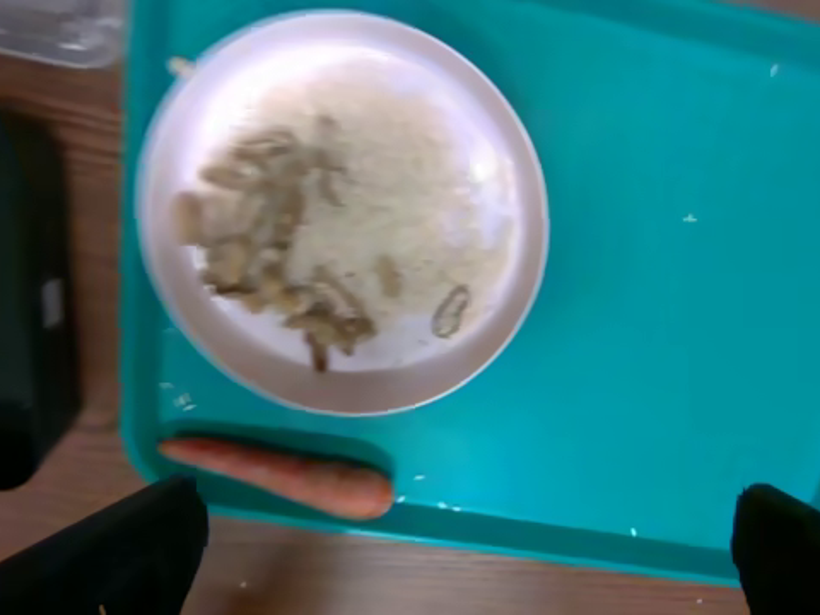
- If you had to point to where the carrot @ column 274, row 475 isn't, would you point right or left of centre?
= right
- From the camera's view, does the scraps @ column 274, row 240 add to the count of things on the gripper's right side?
= no
